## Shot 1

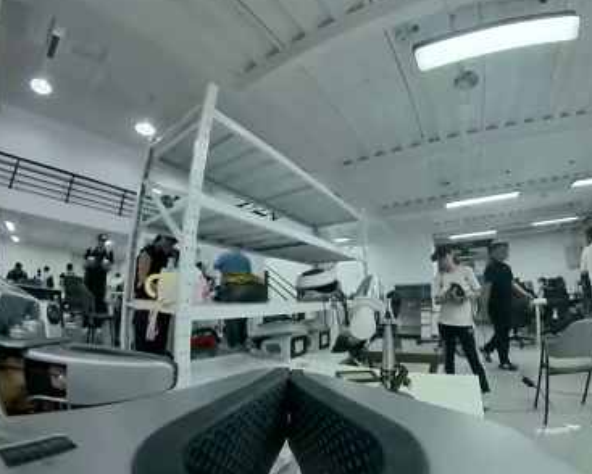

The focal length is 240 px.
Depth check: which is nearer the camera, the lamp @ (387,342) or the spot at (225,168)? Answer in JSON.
{"result": "lamp @ (387,342)"}
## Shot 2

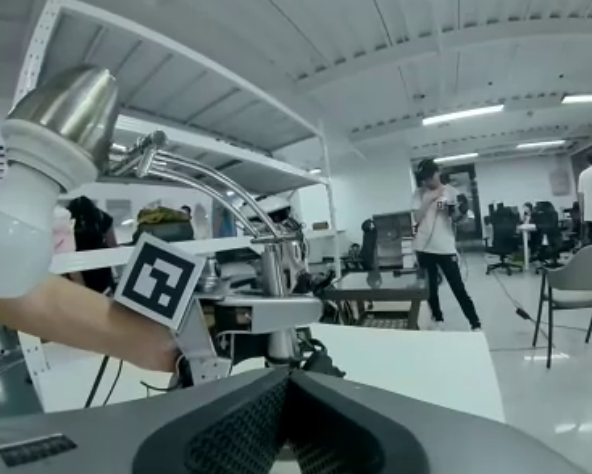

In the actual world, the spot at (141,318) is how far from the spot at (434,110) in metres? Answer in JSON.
{"result_m": 4.84}
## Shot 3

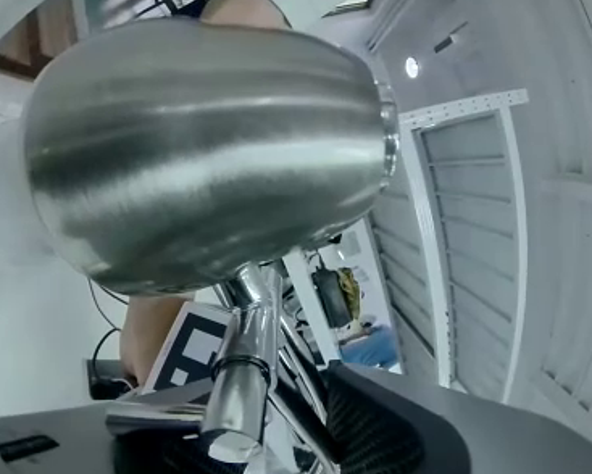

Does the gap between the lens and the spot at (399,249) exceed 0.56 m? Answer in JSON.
{"result": true}
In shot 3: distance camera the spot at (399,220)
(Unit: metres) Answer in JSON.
{"result_m": 0.90}
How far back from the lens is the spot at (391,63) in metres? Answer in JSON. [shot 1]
{"result_m": 1.74}
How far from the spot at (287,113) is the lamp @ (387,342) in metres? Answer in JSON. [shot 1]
{"result_m": 2.43}
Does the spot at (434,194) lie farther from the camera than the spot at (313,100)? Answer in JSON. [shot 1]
{"result": true}
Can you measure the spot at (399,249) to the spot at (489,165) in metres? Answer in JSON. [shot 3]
{"result_m": 0.51}
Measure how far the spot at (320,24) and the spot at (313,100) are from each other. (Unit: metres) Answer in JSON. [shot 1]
{"result_m": 0.80}
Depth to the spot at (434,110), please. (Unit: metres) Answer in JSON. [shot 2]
{"result_m": 3.63}
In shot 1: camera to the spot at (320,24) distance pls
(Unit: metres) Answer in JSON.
{"result_m": 1.44}
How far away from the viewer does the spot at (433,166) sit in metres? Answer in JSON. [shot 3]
{"result_m": 1.19}
